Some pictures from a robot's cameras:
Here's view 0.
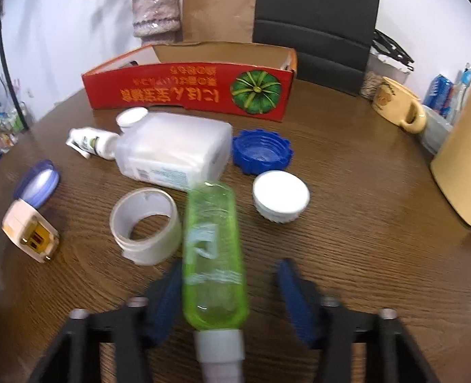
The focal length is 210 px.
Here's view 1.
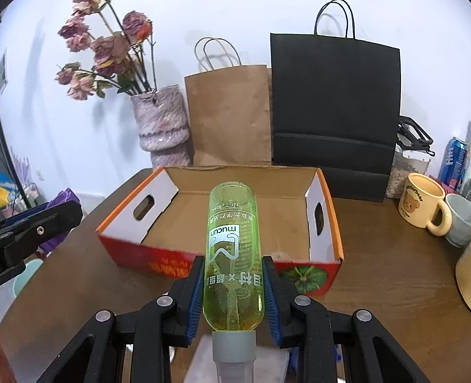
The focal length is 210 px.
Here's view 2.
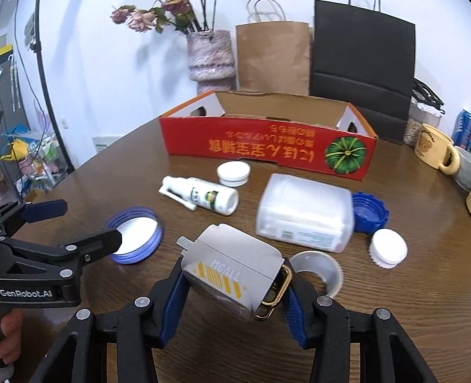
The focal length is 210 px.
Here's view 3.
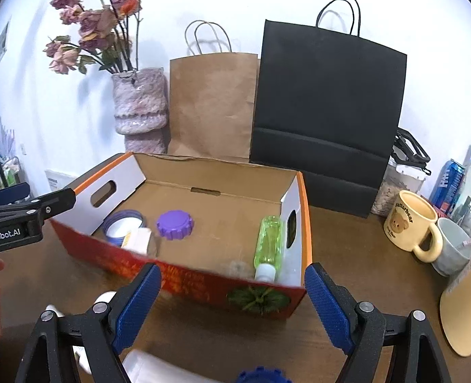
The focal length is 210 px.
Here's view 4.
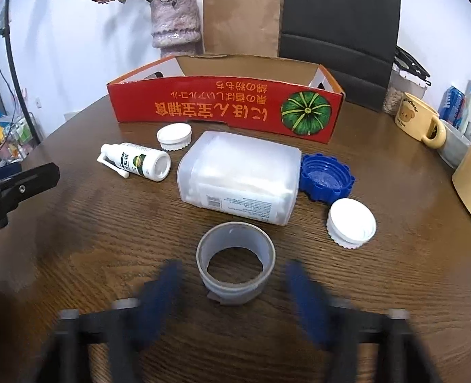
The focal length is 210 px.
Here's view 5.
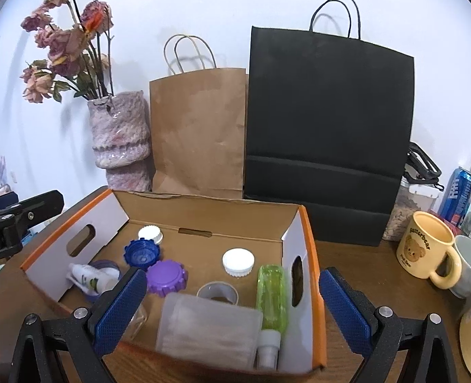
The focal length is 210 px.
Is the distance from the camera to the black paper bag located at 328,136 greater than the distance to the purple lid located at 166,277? Yes.
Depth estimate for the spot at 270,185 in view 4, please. 13.4 cm.
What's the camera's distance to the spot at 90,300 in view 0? 10.0 cm.
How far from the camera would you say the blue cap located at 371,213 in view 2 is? 20.3 cm.
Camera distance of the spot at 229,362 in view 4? 8.7 cm.
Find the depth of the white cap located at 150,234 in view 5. 29.9 cm.
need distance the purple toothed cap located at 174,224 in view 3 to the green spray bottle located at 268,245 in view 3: 13.1 cm.
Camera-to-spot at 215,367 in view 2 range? 10.2 cm.
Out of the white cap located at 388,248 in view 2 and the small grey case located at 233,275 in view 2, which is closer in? The small grey case.
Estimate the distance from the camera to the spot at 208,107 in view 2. 43.8 cm.
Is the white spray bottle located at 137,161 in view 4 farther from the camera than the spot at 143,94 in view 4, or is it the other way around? The spot at 143,94 in view 4.
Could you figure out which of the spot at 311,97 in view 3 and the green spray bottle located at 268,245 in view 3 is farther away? The spot at 311,97 in view 3.
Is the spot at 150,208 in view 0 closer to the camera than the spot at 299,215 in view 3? Yes.
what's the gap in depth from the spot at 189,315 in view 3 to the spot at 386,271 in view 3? 5.1 cm.
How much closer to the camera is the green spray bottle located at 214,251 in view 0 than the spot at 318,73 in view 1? 20.7 cm.
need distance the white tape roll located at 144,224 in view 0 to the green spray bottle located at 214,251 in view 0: 7.1 cm.
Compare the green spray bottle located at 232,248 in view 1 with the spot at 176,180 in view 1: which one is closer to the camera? The green spray bottle located at 232,248 in view 1.
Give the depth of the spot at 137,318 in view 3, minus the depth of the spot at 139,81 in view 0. -16.5 cm.
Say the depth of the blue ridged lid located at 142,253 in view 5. 25.9 cm.
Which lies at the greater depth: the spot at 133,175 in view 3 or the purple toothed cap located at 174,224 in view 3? The spot at 133,175 in view 3.
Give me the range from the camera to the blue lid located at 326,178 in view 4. 18.7 cm.
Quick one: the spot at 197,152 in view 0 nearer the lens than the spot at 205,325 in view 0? No.
